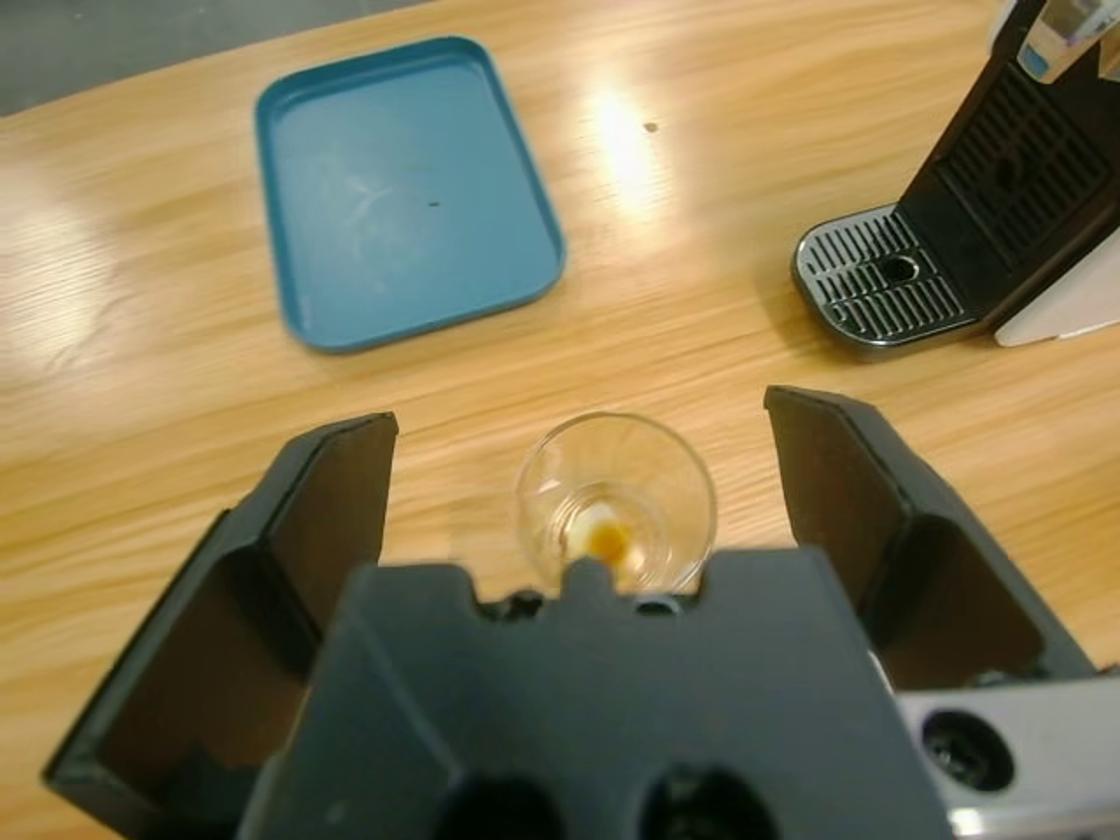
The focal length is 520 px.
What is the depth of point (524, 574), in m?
0.255
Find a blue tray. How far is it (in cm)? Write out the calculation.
Pixel: (413, 223)
Edge pixels: (270, 224), (530, 159)
Size in the image = √((530 − 270)² + (224 − 159)²) = 268 px
True size ≈ 17.1 cm
Distance from the camera = focal length × true size ÷ size in the image = 520 × 17.1 ÷ 268 = 33.2 cm
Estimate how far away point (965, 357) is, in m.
0.286
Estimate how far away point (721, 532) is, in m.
0.258
